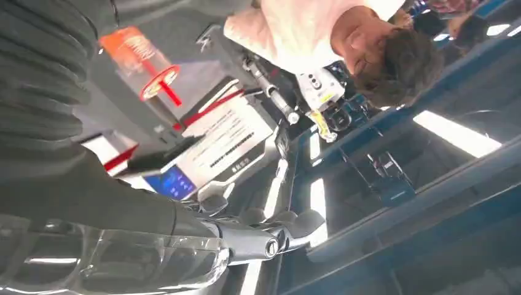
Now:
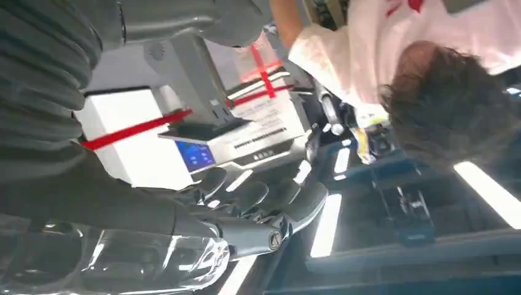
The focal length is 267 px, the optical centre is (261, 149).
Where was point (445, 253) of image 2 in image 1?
[428, 200]
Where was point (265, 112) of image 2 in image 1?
[228, 123]
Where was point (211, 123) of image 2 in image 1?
[161, 150]
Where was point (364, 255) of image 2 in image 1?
[358, 229]
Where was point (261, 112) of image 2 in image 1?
[225, 124]
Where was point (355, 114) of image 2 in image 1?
[305, 98]
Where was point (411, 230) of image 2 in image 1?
[392, 189]
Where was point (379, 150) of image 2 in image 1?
[339, 126]
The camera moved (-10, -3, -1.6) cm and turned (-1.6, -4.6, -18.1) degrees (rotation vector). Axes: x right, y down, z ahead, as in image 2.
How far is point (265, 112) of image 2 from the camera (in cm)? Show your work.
Match in image 1: (228, 123)
Lens distortion: small
Corrected for the turn = (228, 123) rotated by (1.6, 4.6, 18.1) degrees = (260, 110)
Shift in x = 260 − 265 = -5 px, too small to triangulate
Depth by eye ≈ 564.2 cm
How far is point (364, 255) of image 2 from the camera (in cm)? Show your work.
Match in image 1: (358, 229)
Lens distortion: small
Corrected for the turn = (358, 229) rotated by (1.6, 4.6, 18.1) degrees = (352, 253)
Shift in x = 352 − 364 = -12 px
Pixels from centre = 352 − 261 = 91 px
Depth = (focal length × move right − pixels from centre × move ahead) / shift = (267 × (-10) − 91 × (-1.6)) / (-12) = (-2670 − (-145.6)) / (-12) = -2524.4 / (-12) = 210.4 cm
